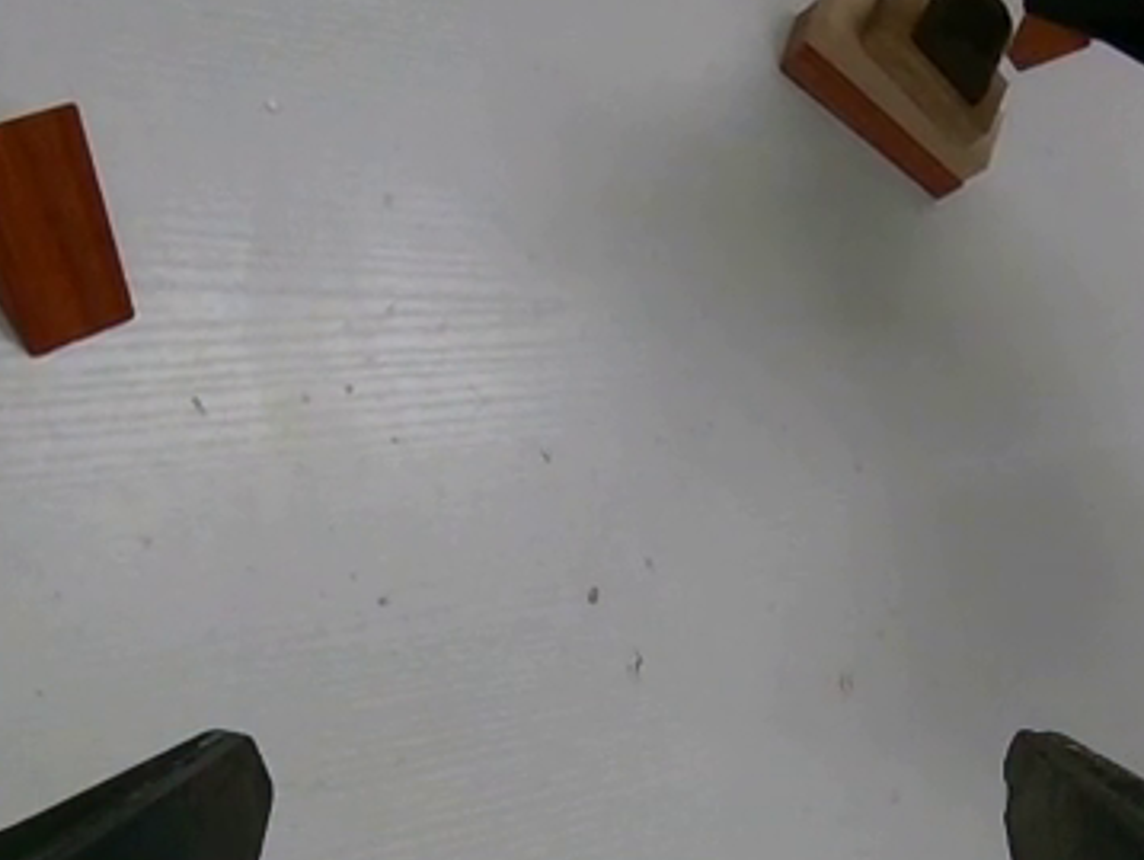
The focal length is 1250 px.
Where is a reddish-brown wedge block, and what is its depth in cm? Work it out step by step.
Location: (23, 209)
Endpoints: (0, 122), (62, 344)
Apparent size = sqrt((62 - 0)^2 + (344 - 122)^2) = 230 px
Physical size ≈ 5.5 cm
Distance = focal length * physical size / apparent size = 1250 * 5.5 / 230 = 29.9 cm
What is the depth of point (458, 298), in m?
0.384
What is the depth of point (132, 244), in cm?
33.1
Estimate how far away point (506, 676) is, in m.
0.378
